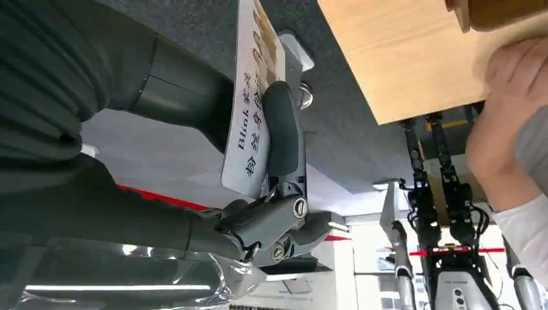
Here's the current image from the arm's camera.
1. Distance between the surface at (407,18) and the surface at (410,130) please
185.2 centimeters
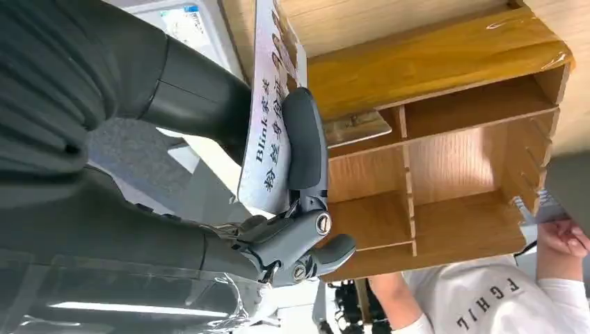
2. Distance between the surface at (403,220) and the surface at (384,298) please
59.7 centimeters
